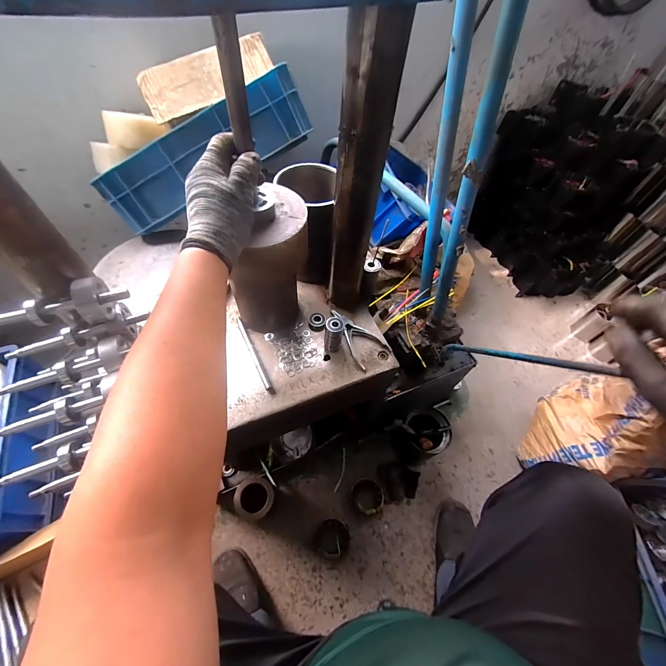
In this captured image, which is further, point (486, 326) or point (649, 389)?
point (486, 326)

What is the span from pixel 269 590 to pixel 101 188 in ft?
3.055

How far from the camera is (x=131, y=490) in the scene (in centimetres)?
17.9

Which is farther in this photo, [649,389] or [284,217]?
[284,217]

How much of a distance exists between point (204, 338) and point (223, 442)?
0.305ft

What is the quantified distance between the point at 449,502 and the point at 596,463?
355 mm

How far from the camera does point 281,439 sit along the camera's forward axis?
2.783 feet

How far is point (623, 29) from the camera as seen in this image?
1.083 metres

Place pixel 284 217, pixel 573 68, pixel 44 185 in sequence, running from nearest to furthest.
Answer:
pixel 284 217 → pixel 44 185 → pixel 573 68

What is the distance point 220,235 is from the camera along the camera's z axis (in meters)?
0.320

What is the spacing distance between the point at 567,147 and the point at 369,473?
4.294ft

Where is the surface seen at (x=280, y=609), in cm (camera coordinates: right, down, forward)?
(-11.8, 62.4, 68.1)

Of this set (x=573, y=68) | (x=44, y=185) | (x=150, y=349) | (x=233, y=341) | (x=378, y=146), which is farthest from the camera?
(x=573, y=68)

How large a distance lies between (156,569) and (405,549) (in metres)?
0.772

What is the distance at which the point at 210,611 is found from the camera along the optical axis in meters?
0.194

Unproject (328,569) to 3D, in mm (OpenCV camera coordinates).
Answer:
(-10, 571, 728)

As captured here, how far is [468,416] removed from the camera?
947mm

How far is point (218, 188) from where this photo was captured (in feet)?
1.029

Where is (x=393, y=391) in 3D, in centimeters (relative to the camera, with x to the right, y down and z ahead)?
(14.5, 13.9, 71.8)

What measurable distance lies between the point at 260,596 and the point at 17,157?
45.60 inches

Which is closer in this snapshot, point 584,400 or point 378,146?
point 378,146

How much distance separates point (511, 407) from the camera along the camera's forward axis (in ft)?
3.194

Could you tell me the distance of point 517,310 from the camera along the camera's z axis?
3.975 feet
